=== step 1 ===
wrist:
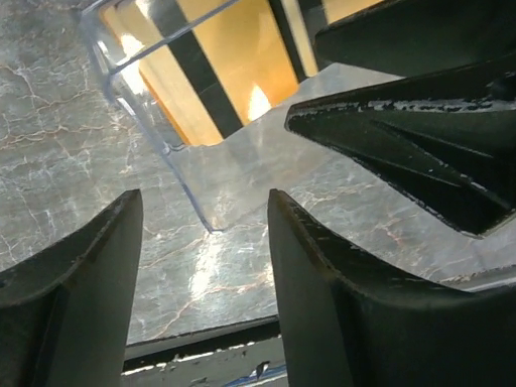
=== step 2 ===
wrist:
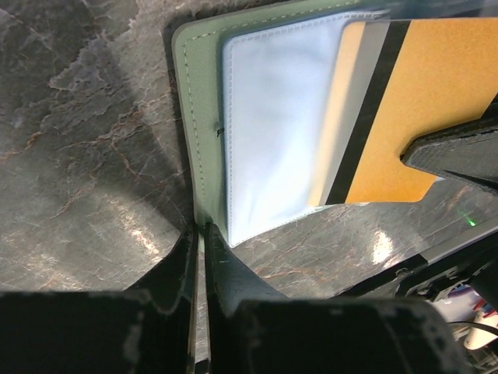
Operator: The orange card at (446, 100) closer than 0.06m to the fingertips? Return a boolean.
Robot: false
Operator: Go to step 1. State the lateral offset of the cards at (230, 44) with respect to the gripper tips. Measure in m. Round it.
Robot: right by 0.01m
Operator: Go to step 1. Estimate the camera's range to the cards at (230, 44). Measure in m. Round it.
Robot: roughly 0.20m
